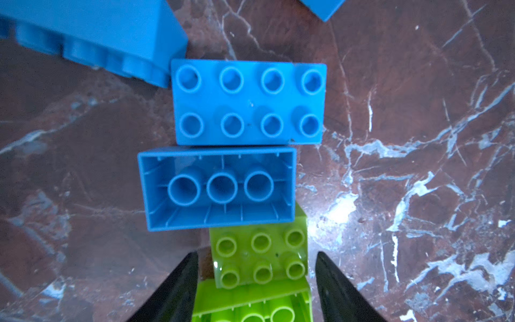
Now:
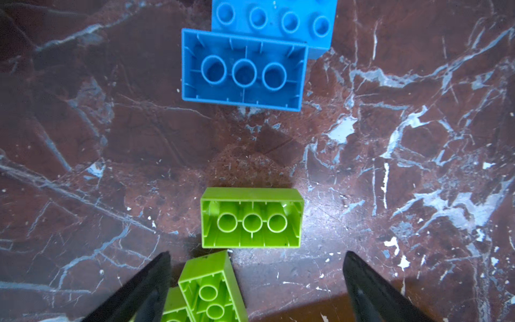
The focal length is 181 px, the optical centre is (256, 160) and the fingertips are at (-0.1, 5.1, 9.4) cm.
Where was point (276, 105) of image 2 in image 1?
[265, 219]
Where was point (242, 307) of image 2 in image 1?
out of view
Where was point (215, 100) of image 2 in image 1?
[190, 225]
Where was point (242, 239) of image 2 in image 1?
out of view
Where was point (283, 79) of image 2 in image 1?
[270, 187]
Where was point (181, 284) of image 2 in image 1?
out of view
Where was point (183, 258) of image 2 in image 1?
out of view
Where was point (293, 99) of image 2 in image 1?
[285, 207]
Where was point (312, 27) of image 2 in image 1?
[298, 127]
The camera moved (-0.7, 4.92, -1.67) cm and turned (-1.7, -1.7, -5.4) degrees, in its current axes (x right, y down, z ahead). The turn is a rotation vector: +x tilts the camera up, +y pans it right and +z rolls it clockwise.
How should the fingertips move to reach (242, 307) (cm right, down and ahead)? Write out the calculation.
Match in image 1: out of view, so can't triangulate
Estimated depth ≈ 14.6 cm
Right of the camera ≈ -1.1 cm
Down from the camera ≈ 11.1 cm
From the fingertips = (right, down, depth) − fingertips = (-1.1, 11.1, 14.6) − (-0.1, 5.1, 9.4) = (-1.0, 6.0, 5.2) cm
Would closing now pinch that exact spot? no
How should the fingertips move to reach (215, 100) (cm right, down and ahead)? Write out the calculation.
Match in image 1: (190, 225)
Lens distortion: small
Without the rotation = (190, 225) rotated by (1.7, 1.7, 5.4) degrees = (191, 212)
Disparity in y = 212 − 100 = 112 px
Pixels from centre = 212 − 160 = 52 px
Depth = (focal length × move down − pixels from centre × move ahead) / disparity = (181 × 4.92 − 52 × (-1.67)) / 112 = (890.52 − (-86.84)) / 112 = 977.36 / 112 = 8.7 cm
Right of the camera ≈ -2.0 cm
Down from the camera ≈ -2.7 cm
From the fingertips = (right, down, depth) − fingertips = (-2.0, -2.7, 8.7) − (-0.1, 5.1, 9.4) = (-1.9, -7.8, -0.7) cm
Would closing now pinch that exact spot? no
